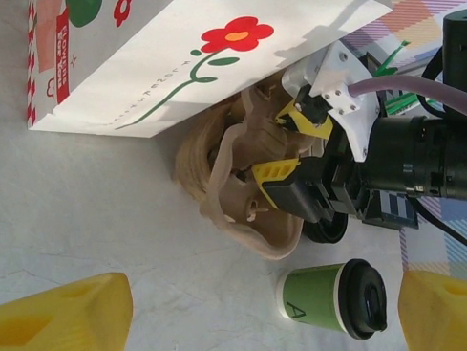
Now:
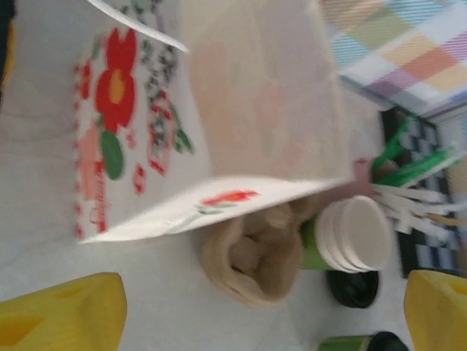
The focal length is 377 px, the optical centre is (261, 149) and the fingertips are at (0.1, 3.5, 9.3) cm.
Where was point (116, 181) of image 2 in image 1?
[88, 25]
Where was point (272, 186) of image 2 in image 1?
[299, 11]
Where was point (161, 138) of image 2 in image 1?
out of view
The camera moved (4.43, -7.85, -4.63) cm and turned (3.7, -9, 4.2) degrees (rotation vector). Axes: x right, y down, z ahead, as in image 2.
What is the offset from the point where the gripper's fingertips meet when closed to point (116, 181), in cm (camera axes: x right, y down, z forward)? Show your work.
In image 1: (88, 25)
Lens distortion: small
Corrected for the turn = (88, 25) rotated by (-3.7, 9, -4.2) degrees = (151, 68)
Parallax in y = 68 - 181 = -113 px
Pixels from centre = 68 - 149 = -81 px
Depth = (focal length × move down - pixels from centre × move ahead) / parallax = (377 × (-7.85) - (-81) × (-4.63)) / (-113) = (-2959.45 - 375.03) / (-113) = -3334.48 / (-113) = 29.5 cm
Right of the camera = (x - centre x) × depth / focal length = (116 - 261) × 29.5 / 377 = -11.3 cm
Down from the camera = (y - centre y) × depth / focal length = (181 - 149) × 29.5 / 377 = 2.5 cm
From the fingertips = (right, down, depth) - fingertips = (-11.3, 2.5, 29.5) - (0.1, 3.5, 9.3) = (-11.4, -1.0, 20.2) cm
Between the fingers? no
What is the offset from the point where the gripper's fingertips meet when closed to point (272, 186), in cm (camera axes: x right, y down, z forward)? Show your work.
In image 1: (299, 11)
Lens distortion: small
Corrected for the turn = (299, 11) rotated by (-3.7, 9, -4.2) degrees = (349, 30)
Parallax in y = 30 - 186 = -156 px
Pixels from centre = 30 - 149 = -119 px
Depth = (focal length × move down - pixels from centre × move ahead) / parallax = (377 × (-7.85) - (-119) × (-4.63)) / (-156) = (-2959.45 - 550.97) / (-156) = -3510.42 / (-156) = 22.5 cm
Right of the camera = (x - centre x) × depth / focal length = (272 - 261) × 22.5 / 377 = 0.7 cm
Down from the camera = (y - centre y) × depth / focal length = (186 - 149) × 22.5 / 377 = 2.2 cm
From the fingertips = (right, down, depth) - fingertips = (0.7, 2.2, 22.5) - (0.1, 3.5, 9.3) = (0.6, -1.3, 13.2) cm
Between the fingers? no
